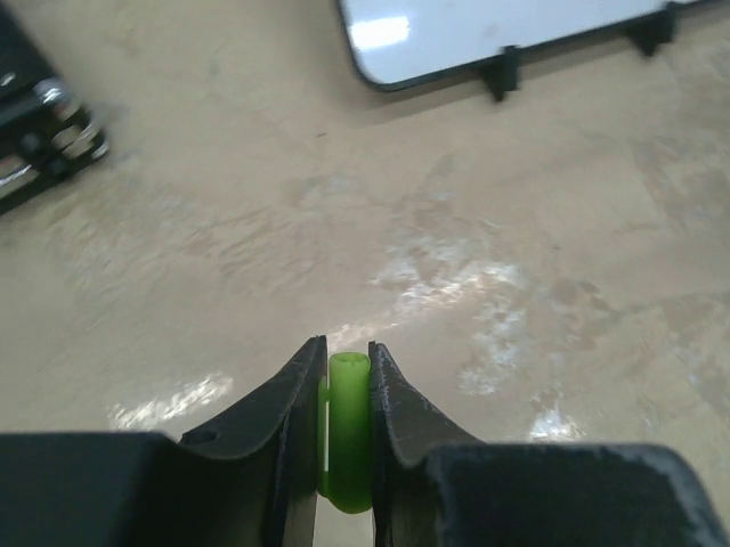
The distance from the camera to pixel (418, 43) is 30 cm.
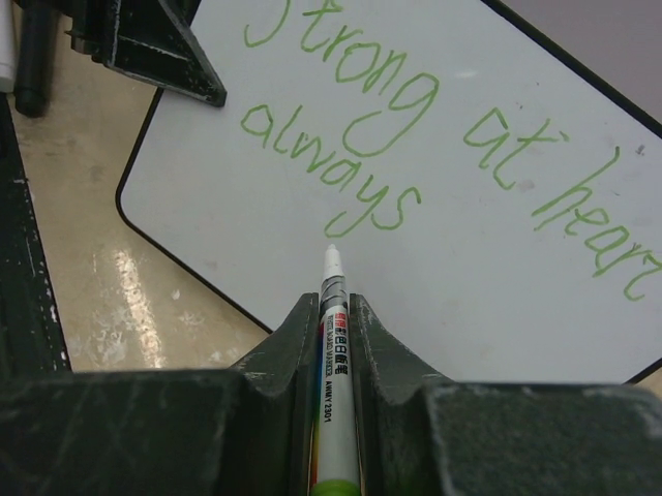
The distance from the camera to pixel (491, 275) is 30 cm.
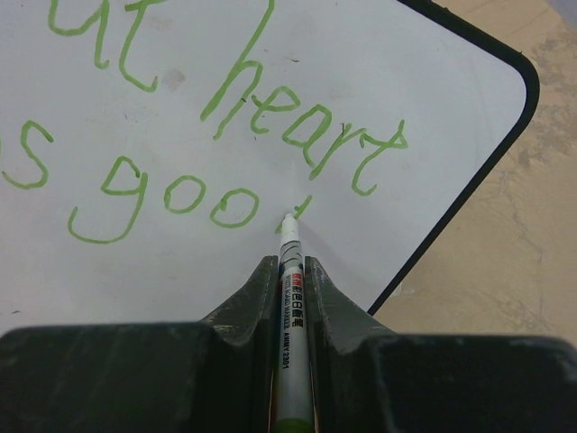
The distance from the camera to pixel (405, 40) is 15 cm.
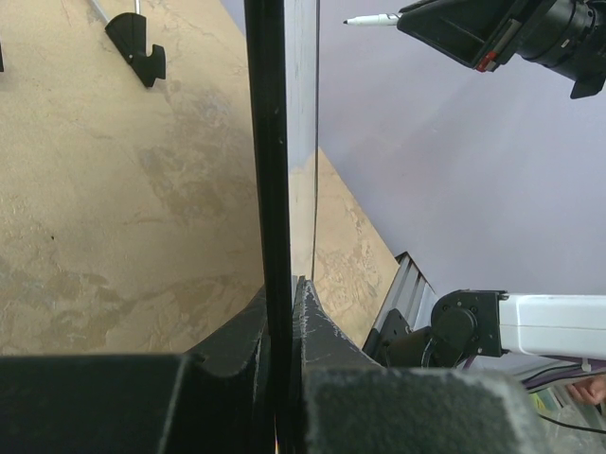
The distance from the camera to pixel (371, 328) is 47 cm.
